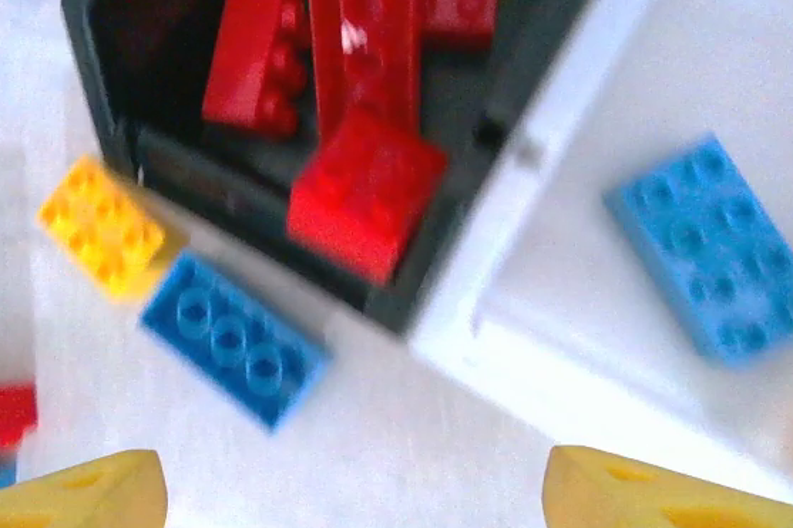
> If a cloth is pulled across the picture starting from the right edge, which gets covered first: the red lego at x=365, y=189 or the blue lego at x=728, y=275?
the blue lego
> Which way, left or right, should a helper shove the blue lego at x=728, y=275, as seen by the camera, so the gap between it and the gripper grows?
right
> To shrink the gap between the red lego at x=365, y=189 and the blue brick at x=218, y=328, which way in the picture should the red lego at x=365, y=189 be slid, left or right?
left
